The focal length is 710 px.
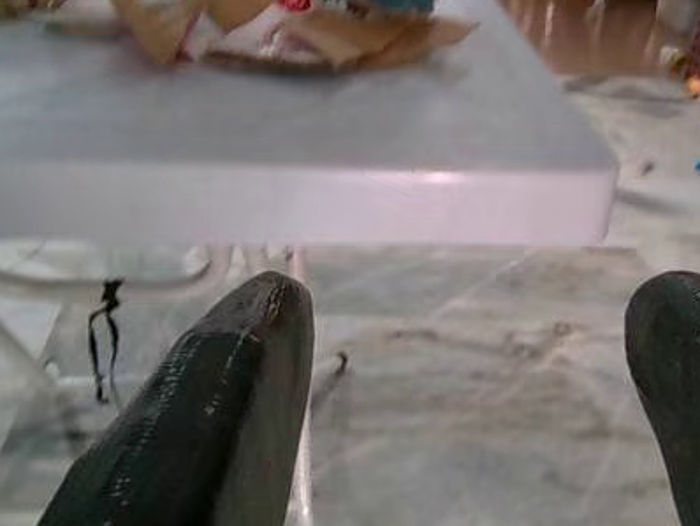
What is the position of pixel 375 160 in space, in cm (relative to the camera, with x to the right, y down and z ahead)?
(1.3, -4.9, 34.3)

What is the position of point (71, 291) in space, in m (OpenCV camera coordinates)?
(-0.297, 0.030, 0.798)

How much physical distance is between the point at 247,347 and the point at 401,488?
107.0 centimetres

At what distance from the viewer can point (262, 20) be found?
479 mm

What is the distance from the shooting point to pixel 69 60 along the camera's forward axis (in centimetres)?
45.2

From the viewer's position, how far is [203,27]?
0.47 meters

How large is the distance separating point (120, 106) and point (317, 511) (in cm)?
80.2

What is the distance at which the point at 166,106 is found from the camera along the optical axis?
393mm

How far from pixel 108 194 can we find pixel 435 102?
0.18 m

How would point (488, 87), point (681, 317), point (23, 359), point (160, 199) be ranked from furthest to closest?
point (23, 359), point (488, 87), point (160, 199), point (681, 317)

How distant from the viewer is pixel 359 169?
33.8 cm

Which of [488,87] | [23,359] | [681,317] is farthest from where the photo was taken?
[23,359]

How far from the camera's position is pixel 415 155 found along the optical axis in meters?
0.35

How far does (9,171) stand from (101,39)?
0.19m

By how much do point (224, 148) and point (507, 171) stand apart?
0.14 m

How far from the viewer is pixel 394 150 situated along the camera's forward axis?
0.35 meters

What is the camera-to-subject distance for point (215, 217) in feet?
1.12

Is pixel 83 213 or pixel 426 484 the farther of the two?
pixel 426 484

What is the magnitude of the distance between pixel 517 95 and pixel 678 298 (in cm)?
35.6

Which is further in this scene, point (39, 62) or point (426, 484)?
point (426, 484)

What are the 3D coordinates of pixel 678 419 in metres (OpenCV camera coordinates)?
(0.039, 0.019, 0.083)

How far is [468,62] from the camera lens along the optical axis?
0.47 metres
